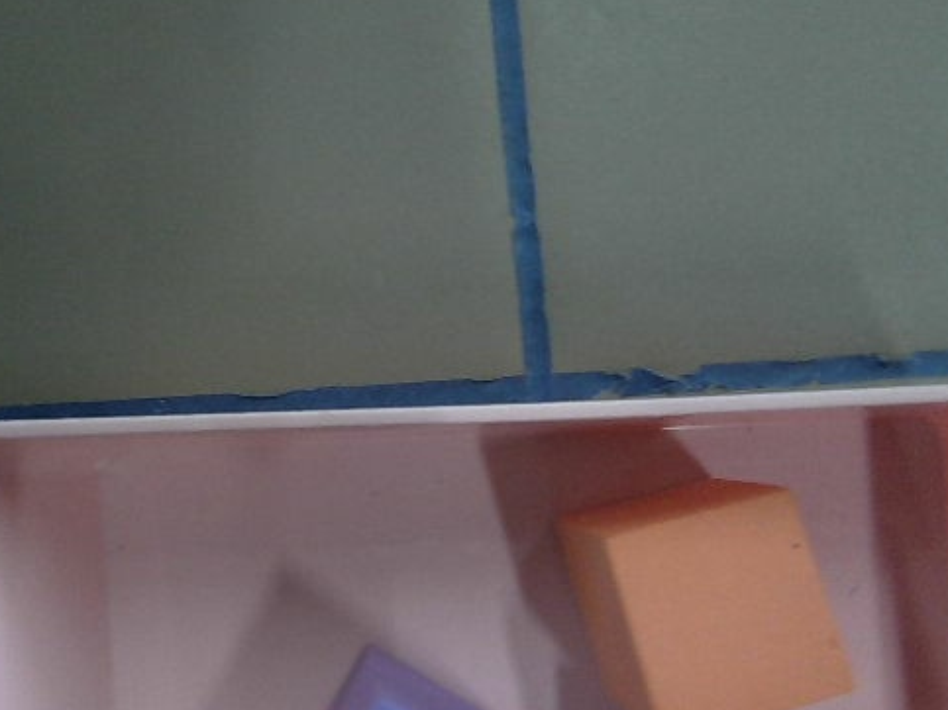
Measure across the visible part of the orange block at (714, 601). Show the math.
Real size: about 7.5 cm
Endpoints: (593, 639), (816, 570)
Apparent size = sqrt((816 - 593)^2 + (639 - 570)^2) = 233 px
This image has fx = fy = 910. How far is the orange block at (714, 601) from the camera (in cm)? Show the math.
Depth = focal length * real size / apparent size = 910 * 7.5 / 233 = 29.3 cm
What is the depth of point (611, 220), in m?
0.333
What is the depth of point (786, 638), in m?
0.271
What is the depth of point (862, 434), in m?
0.333
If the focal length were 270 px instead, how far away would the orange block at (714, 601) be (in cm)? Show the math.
Depth = focal length * real size / apparent size = 270 * 7.5 / 233 = 8.7 cm
